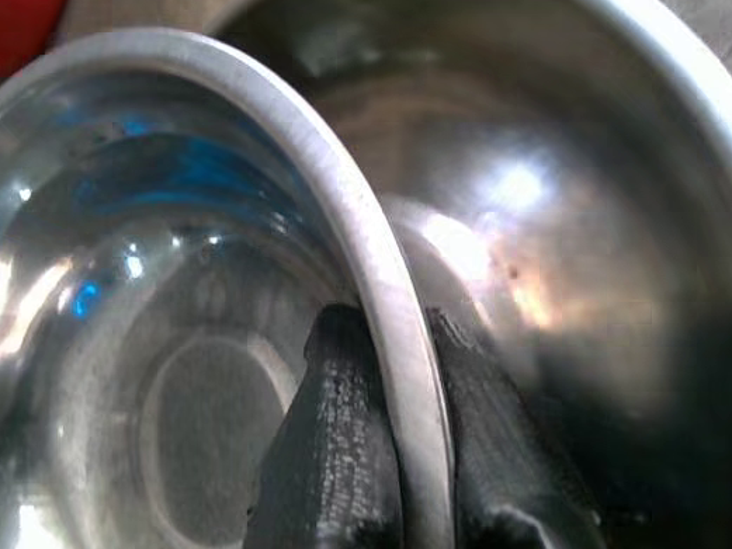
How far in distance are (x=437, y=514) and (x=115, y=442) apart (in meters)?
0.113

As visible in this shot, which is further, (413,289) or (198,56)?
(198,56)

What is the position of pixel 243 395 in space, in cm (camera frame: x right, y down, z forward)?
(-2.8, 2.8, 13.1)

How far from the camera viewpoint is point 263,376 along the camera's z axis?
5.07 inches

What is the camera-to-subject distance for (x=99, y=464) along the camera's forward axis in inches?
5.72

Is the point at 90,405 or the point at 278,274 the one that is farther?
the point at 90,405

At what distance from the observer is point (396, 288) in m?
0.067

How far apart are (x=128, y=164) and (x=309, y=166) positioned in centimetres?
7.1

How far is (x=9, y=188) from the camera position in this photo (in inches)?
5.16

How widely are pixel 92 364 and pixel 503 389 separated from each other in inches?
4.73

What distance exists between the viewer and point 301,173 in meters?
0.075

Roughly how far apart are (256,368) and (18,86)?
0.078 m

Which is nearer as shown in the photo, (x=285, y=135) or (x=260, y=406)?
(x=285, y=135)

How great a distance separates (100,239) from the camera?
143 millimetres

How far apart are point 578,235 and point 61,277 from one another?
12.6 centimetres

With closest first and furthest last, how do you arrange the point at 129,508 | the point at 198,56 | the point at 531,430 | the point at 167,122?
the point at 531,430 → the point at 198,56 → the point at 167,122 → the point at 129,508

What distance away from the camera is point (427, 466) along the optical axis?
0.205ft

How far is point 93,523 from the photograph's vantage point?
141mm

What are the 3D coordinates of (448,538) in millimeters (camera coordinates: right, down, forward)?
(9, 28, 61)

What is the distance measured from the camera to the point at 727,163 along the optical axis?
0.261 ft

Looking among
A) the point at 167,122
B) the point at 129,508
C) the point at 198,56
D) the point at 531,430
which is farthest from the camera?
the point at 129,508

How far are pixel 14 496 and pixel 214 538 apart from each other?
2.29 inches

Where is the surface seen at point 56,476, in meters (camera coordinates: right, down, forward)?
(-0.081, 0.053, 0.146)
